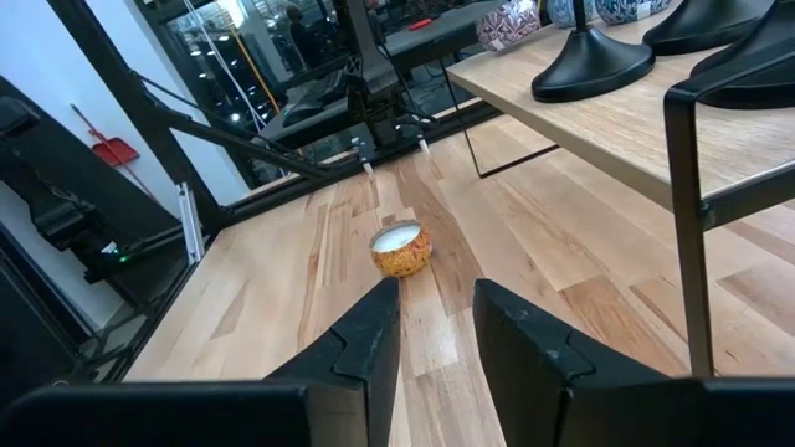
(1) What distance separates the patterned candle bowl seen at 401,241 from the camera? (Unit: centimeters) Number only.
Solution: 39.8
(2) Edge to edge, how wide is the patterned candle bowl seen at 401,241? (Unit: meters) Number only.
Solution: 0.060
